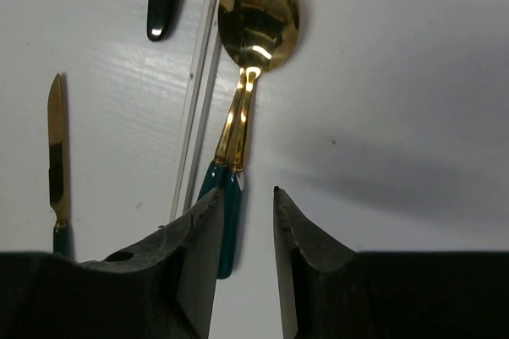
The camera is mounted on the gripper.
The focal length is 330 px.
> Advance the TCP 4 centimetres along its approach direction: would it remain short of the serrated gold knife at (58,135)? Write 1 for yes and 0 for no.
1
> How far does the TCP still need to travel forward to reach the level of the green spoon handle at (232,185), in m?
The green spoon handle at (232,185) is 0.030 metres ahead.
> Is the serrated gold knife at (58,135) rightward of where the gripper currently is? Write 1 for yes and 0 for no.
0
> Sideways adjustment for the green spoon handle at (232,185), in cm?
Roughly 1.1 centimetres to the left for the green spoon handle at (232,185).
